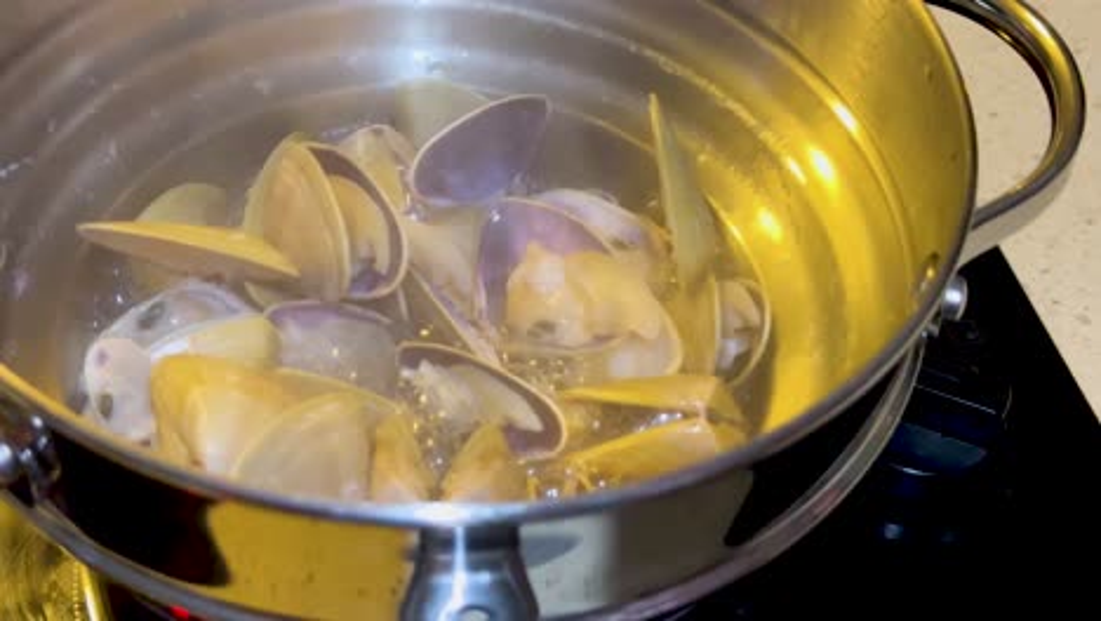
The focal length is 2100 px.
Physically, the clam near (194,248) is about 55 millimeters in length.
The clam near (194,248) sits 516 millimeters from the camera.
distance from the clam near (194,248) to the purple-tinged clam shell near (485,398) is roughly 82 millimeters
